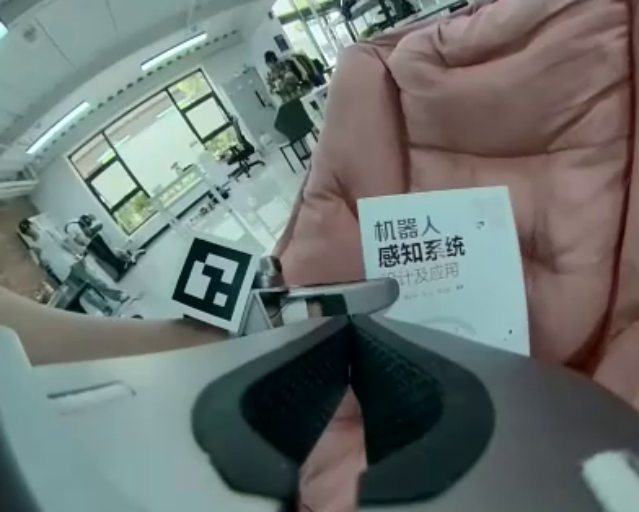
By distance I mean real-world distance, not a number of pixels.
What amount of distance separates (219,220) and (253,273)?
3642 mm

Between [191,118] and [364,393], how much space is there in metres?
5.704

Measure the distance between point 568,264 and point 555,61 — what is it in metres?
0.237

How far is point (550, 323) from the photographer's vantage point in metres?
0.236

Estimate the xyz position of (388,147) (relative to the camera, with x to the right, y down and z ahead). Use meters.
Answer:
(0.118, -0.184, 0.383)

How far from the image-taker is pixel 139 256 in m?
4.336

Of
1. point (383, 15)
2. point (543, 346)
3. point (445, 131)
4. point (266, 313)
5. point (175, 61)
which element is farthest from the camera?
point (175, 61)

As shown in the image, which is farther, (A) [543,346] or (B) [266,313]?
(A) [543,346]

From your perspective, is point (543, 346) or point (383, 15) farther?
point (383, 15)

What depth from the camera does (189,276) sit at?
0.608ft

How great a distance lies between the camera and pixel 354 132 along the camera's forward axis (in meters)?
0.387

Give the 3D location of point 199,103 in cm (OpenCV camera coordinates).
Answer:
(-257.3, -296.4, 425.5)

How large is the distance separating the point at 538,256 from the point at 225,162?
4.977 metres

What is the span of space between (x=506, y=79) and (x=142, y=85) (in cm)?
584.6

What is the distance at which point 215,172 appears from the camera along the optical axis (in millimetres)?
4345

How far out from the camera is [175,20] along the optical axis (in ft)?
7.565

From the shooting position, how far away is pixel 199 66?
3822 mm

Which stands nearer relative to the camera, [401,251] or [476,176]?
[401,251]

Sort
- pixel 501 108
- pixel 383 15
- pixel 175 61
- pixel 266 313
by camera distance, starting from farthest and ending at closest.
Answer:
pixel 175 61 → pixel 383 15 → pixel 501 108 → pixel 266 313

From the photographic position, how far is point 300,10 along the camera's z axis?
3.026 meters

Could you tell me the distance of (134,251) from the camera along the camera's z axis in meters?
4.381

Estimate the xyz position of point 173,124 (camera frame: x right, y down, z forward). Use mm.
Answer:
(-3045, -2467, 4233)

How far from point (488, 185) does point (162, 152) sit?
5.638 metres
